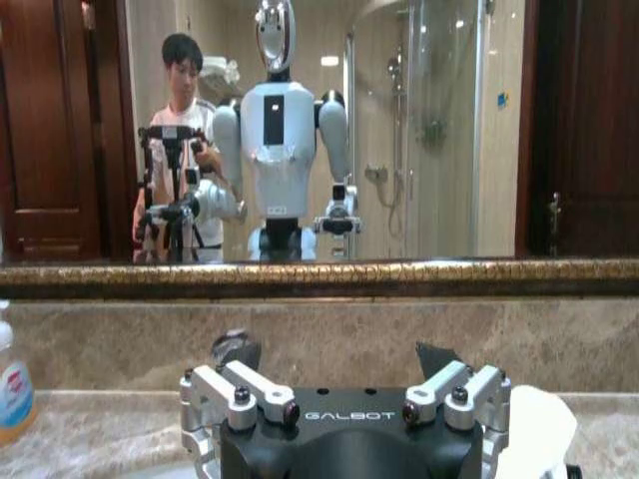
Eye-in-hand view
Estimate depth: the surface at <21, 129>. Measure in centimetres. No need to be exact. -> About 172 cm from the camera.
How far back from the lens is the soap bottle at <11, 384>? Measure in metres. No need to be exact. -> Its depth is about 0.47 m.
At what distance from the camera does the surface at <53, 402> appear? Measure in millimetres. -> About 543 mm.
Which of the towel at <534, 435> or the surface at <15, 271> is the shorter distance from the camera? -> Looks like the towel at <534, 435>.
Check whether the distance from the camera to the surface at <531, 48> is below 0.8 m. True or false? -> False
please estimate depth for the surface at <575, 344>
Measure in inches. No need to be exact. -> About 21 in.
